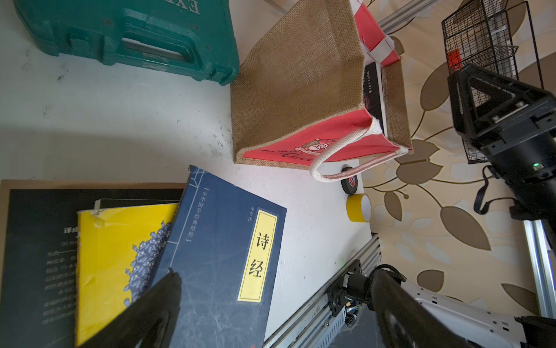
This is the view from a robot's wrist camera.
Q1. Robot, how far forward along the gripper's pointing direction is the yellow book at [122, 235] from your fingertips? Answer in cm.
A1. 5.1 cm

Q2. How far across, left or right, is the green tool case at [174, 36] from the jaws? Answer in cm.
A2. 14.6 cm left

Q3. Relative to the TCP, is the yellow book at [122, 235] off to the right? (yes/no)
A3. No

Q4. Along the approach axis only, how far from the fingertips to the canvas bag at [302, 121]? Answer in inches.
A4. 8.3 in

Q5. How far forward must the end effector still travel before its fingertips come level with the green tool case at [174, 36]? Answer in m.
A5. 0.267 m

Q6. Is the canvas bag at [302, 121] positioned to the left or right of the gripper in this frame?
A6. Right

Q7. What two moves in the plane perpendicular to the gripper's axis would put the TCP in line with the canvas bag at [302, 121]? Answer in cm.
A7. 3.5 cm right; 2.7 cm up

